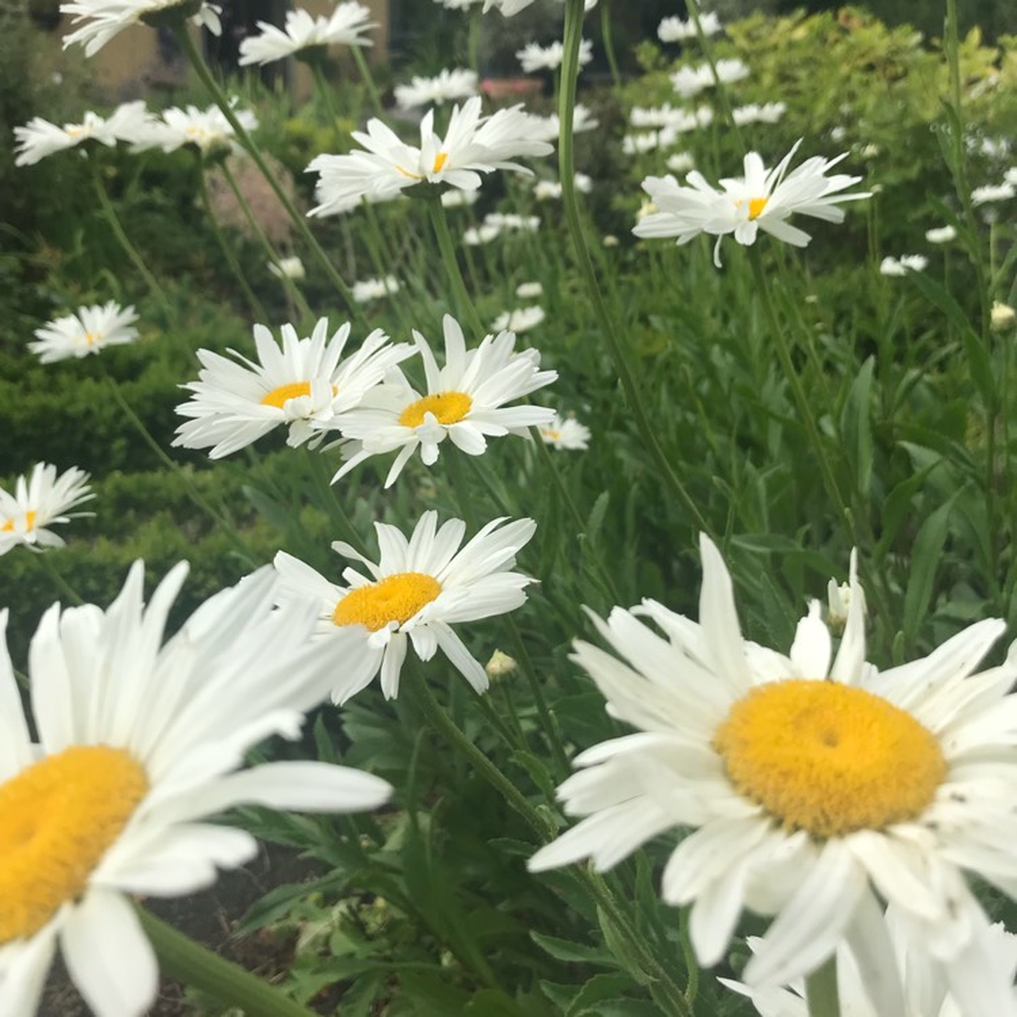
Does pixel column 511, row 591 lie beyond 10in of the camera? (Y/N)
Y
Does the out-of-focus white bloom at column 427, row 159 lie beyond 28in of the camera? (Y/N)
N
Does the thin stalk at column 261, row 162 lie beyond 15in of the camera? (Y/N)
Y
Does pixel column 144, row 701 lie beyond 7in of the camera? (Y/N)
Y
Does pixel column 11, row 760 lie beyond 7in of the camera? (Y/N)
Y
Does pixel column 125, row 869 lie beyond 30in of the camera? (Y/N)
N
